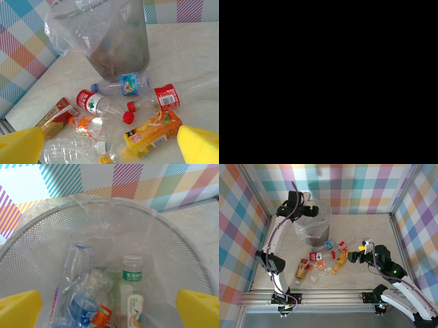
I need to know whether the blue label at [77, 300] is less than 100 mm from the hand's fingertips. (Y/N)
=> N
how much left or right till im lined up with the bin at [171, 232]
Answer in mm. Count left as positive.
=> -91
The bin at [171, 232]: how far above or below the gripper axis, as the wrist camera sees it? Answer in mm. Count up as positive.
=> 6
